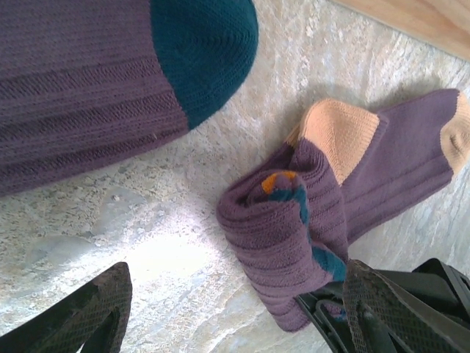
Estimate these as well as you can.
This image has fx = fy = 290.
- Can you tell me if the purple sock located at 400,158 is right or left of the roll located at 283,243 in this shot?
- right
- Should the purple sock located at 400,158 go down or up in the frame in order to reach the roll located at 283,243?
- down
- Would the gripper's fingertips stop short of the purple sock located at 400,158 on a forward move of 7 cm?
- yep
